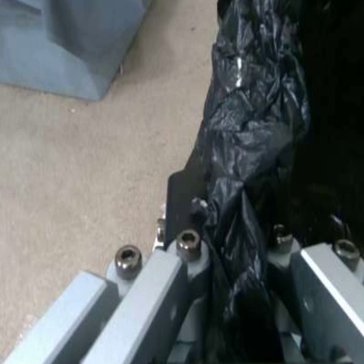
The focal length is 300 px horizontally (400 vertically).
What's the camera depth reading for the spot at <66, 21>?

approx. 18in

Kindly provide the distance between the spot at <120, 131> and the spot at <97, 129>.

approx. 2in

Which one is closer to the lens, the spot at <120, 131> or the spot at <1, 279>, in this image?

the spot at <1, 279>

